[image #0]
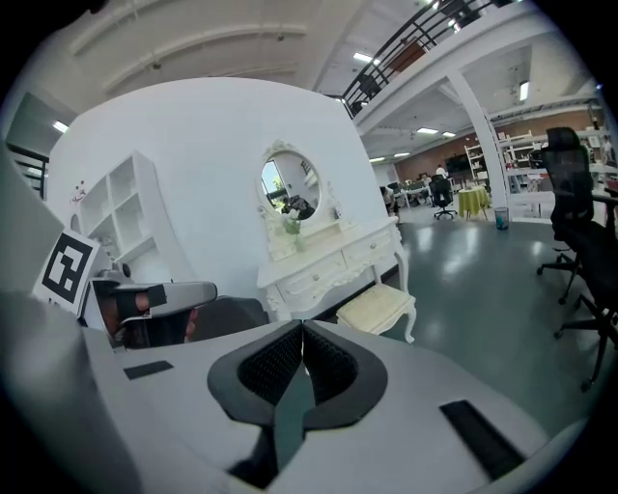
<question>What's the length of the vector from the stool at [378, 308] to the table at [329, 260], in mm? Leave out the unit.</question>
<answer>371</answer>
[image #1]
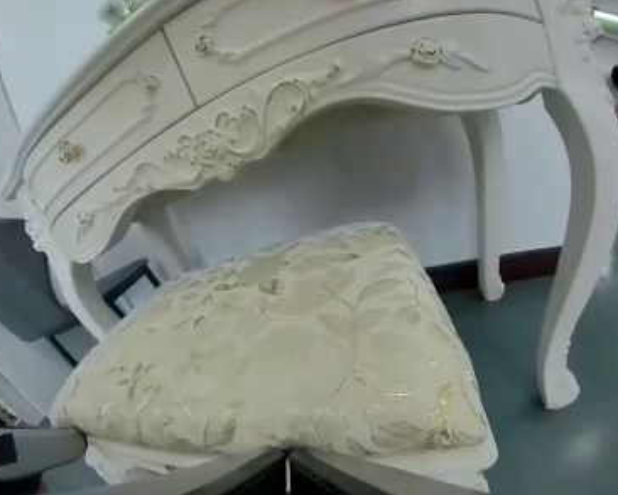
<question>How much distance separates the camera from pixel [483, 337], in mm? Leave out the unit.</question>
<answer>570</answer>
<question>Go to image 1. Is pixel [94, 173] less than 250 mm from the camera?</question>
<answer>no</answer>
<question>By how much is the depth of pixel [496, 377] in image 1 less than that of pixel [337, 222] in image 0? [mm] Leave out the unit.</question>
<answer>623</answer>
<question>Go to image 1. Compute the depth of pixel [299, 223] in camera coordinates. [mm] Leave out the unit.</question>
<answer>766</answer>
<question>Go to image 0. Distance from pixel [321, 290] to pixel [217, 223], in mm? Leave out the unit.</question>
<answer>836</answer>
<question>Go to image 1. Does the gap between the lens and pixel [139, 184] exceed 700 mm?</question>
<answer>no</answer>
